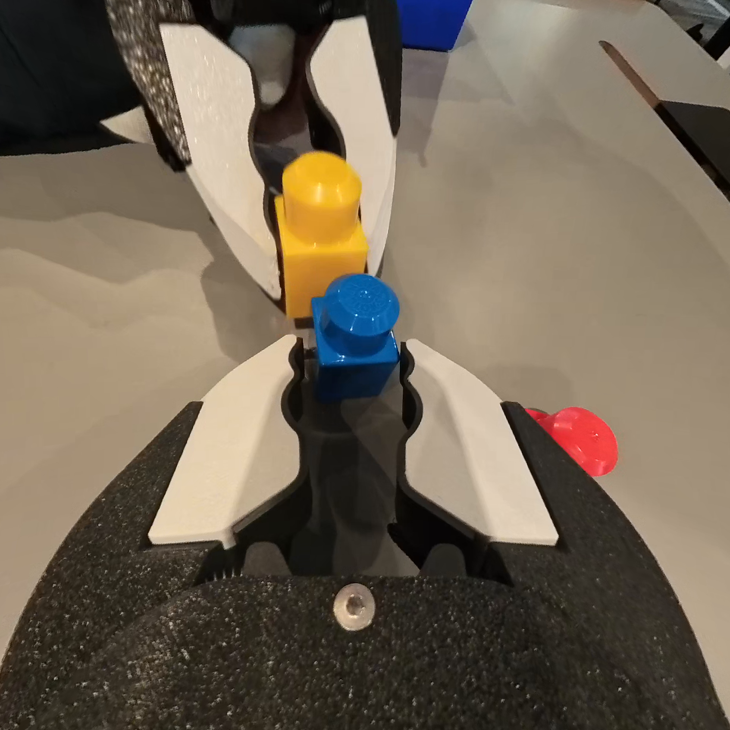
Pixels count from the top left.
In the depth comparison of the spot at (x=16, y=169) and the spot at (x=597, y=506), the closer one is the spot at (x=597, y=506).
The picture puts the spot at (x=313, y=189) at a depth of 4.4 inches.
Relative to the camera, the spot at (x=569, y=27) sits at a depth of 16.7 inches.
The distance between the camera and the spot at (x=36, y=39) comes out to 6.4 inches.
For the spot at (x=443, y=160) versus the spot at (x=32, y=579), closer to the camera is the spot at (x=32, y=579).
